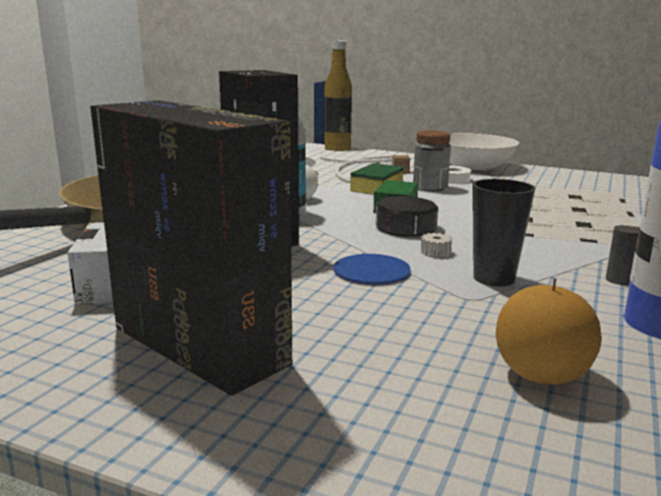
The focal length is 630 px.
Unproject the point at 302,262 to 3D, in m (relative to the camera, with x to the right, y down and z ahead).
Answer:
(-0.032, 0.017, 0.732)

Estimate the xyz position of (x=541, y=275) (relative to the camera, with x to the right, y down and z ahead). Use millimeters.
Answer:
(238, 31, 696)

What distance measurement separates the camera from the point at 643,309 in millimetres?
560

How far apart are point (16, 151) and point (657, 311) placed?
210.3 cm

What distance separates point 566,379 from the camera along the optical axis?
0.46 m

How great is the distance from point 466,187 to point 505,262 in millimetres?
447

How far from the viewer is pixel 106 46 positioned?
235.8 centimetres

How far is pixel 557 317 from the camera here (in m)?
0.45

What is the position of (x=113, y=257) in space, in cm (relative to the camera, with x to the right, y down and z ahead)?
(-18.3, 0.8, 54.0)

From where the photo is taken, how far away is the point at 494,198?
0.63 m

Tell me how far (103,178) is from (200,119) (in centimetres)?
12.4

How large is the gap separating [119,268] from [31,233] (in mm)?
351

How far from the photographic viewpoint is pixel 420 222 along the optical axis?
0.81 metres

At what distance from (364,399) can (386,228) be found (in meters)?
0.39

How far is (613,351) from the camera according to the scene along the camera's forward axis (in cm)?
53.2

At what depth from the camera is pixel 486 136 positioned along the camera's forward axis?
1.29m

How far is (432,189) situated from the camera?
3.409ft

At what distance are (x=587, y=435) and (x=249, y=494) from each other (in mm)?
230
